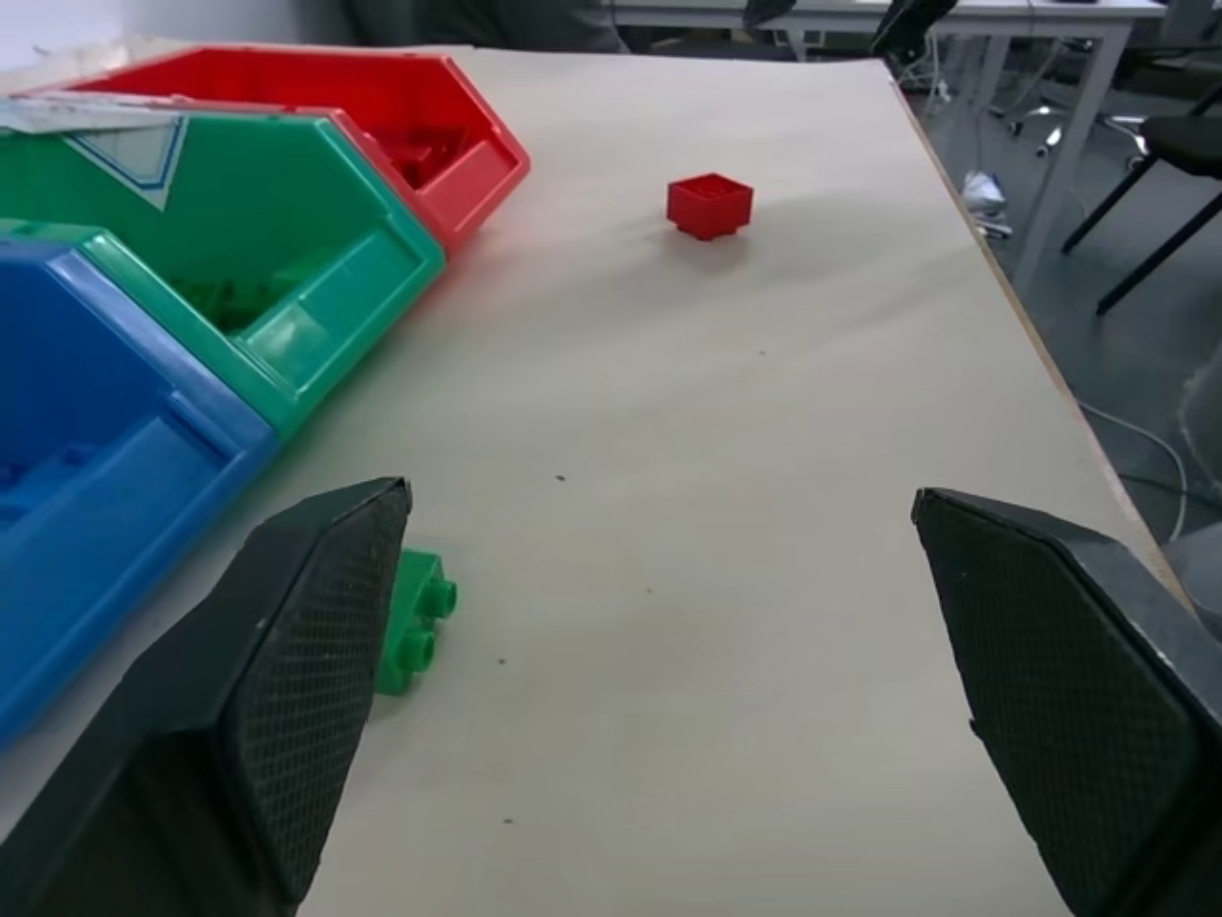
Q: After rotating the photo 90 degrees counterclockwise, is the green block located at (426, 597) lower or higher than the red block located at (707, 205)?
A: lower
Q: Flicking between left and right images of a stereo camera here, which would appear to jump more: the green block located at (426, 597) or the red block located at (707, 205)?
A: the green block
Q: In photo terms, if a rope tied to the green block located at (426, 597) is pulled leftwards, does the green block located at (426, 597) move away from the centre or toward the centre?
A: away from the centre
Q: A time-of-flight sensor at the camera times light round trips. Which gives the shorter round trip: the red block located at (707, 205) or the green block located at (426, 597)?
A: the green block
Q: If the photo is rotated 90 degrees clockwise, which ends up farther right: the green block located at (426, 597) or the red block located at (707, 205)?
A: the red block
